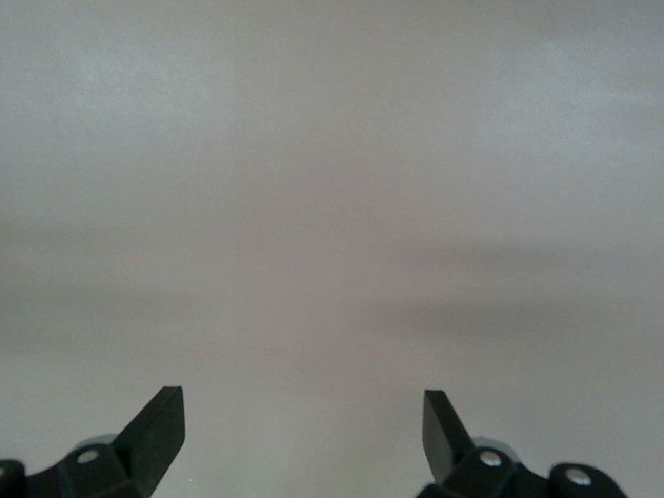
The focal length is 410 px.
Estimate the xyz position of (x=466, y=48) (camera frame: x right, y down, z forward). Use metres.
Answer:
(0.153, -0.228, 0.461)

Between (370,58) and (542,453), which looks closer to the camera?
(370,58)

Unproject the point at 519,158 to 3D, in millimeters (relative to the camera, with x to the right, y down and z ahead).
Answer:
(226, -109, 487)

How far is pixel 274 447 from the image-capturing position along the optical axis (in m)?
0.575

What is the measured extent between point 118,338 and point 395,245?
38.3cm

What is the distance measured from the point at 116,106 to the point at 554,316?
604mm

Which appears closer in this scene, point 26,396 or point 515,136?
point 515,136

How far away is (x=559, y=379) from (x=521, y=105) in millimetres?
367

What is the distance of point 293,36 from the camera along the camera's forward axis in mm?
458

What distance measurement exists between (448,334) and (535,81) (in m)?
0.325

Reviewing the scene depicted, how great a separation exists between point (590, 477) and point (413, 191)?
423 millimetres

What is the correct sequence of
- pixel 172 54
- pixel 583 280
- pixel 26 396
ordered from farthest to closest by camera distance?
pixel 26 396 → pixel 583 280 → pixel 172 54

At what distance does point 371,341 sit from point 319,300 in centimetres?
9.0

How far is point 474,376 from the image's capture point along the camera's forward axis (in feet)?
1.802

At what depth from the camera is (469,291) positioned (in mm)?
524

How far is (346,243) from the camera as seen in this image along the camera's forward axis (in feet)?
1.673

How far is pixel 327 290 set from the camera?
0.523 metres

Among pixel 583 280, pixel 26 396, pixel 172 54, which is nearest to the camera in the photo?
pixel 172 54

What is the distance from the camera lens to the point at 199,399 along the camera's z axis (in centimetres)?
55.7

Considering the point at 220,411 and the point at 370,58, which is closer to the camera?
the point at 370,58

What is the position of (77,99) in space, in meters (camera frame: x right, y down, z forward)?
(-0.296, -0.174, 0.472)

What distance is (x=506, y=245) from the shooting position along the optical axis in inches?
20.11

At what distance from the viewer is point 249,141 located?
48.3 centimetres
